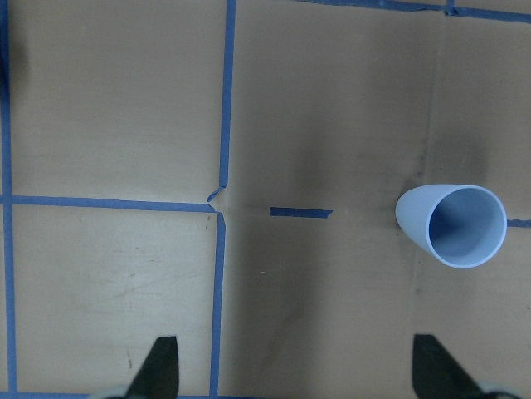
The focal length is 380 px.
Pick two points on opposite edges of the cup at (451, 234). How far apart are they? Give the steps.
True span ≈ 7.8 cm
Edge pixels: (451, 184), (451, 266)
Apparent span = 266 − 184 = 82 px
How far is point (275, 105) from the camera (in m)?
0.436
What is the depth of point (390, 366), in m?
0.486
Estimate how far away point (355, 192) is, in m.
0.454
